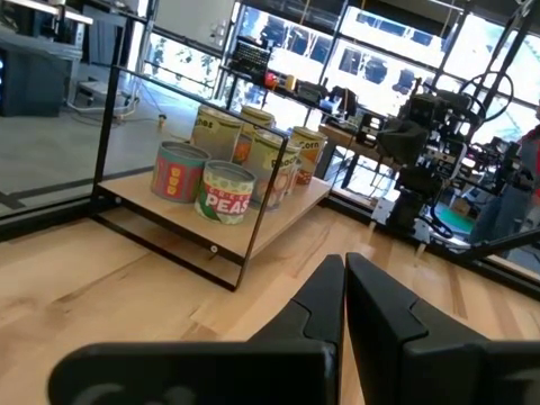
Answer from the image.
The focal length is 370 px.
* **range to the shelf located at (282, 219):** 21 in
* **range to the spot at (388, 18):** 139 in
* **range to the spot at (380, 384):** 3 in
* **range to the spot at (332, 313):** 3 in
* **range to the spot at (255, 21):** 150 in
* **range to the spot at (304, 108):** 154 in
